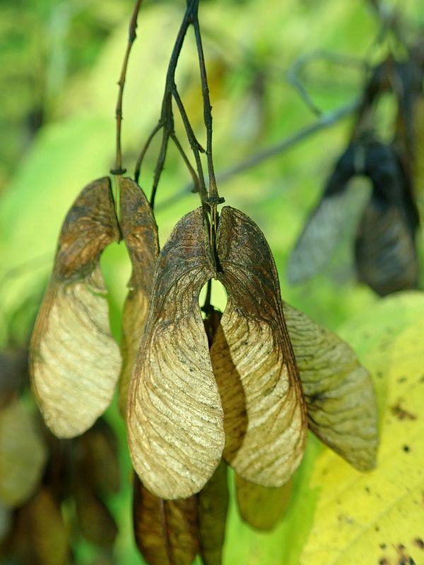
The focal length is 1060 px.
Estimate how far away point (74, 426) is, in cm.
12.4
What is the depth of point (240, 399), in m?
0.111
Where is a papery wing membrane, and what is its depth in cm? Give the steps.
Pixel: (255, 359)
Opposite edges: (238, 211), (270, 484)
Span in pixels = √((270 - 238)² + (484 - 211)²) = 275 px
Real span ≈ 2.9 cm
Distance = focal length · real span / span in pixels = 1060 · 2.9 / 275 = 11.2 cm
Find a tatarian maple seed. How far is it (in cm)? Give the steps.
Pixel: (177, 373)
Opposite edges: (171, 496), (186, 215)
Span in pixels = √((186 - 171)² + (496 - 215)²) = 281 px
Real span ≈ 2.9 cm
Distance = focal length · real span / span in pixels = 1060 · 2.9 / 281 = 10.9 cm
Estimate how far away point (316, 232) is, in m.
0.164
